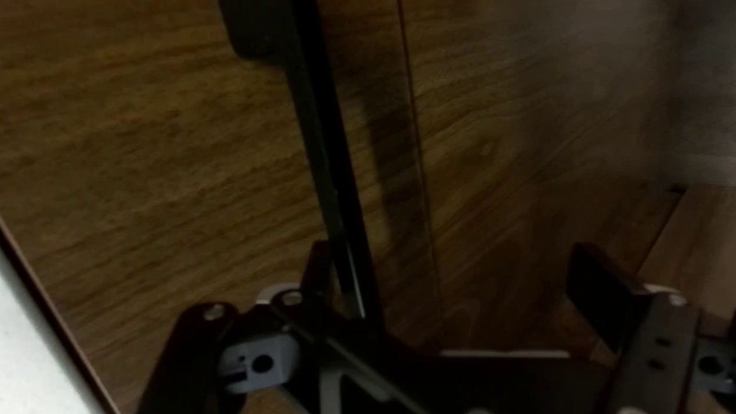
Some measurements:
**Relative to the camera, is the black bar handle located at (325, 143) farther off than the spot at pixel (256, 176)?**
No.

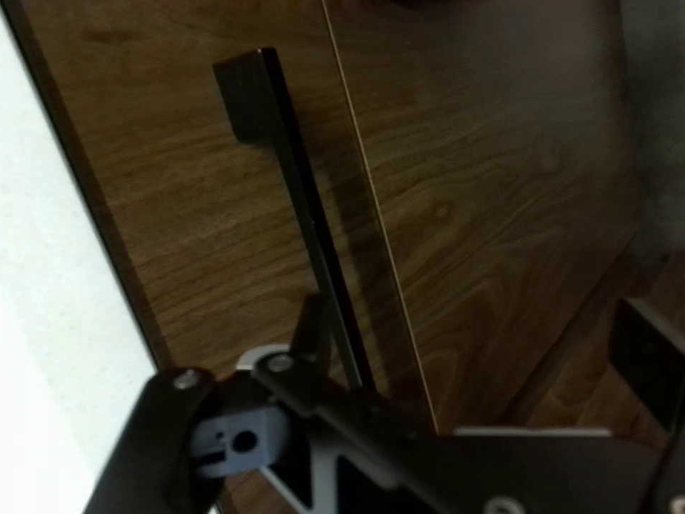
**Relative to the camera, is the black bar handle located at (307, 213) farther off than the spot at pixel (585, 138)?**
No.

